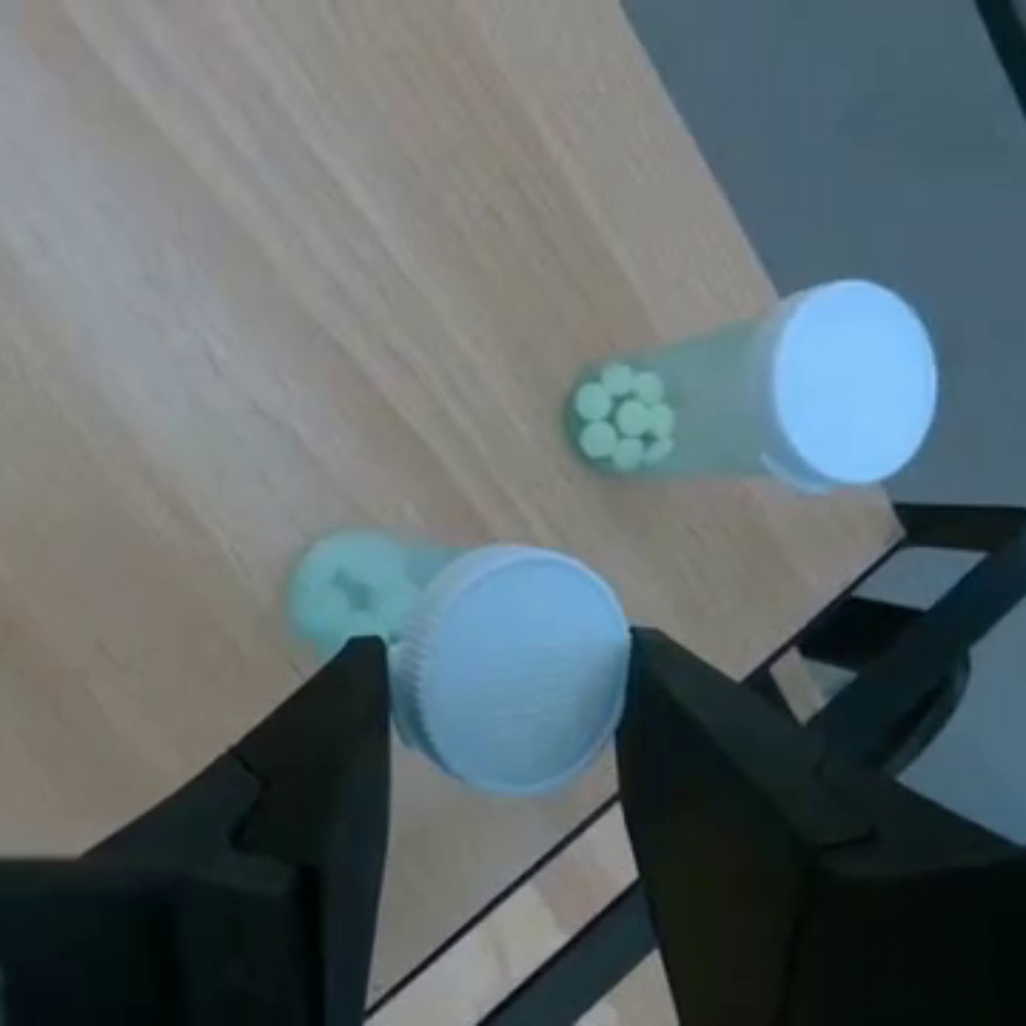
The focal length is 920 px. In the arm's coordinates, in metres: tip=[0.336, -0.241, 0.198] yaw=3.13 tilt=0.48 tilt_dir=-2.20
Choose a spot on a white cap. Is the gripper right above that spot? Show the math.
White cap: pixel (514, 651)
Where the gripper would land: (490, 675)
Gap right in the image ≈ -0.002 m
Gap up in the image ≈ 0.005 m
Image right, in the arm's axes = (cos(yaw), sin(yaw)) = (cos(3.13), sin(3.13)) = (-1.000, 0.012)
Image up, in the arm's axes = (-sin(yaw), cos(yaw)) = (-0.012, -1.000)
Move = gap right · image right + gap up · image up = -0.002 · (-1.000, 0.012) + 0.005 · (-0.012, -1.000) = (0.002, -0.005) m
Goal = tip + move = (0.336, -0.241) + (0.002, -0.005) = (0.338, -0.246) m
Distance to move = √(0.002² + (-0.005)²) = 0.005 m
Lined up (within 0.02 m)? 0.005 < 0.02, so yes
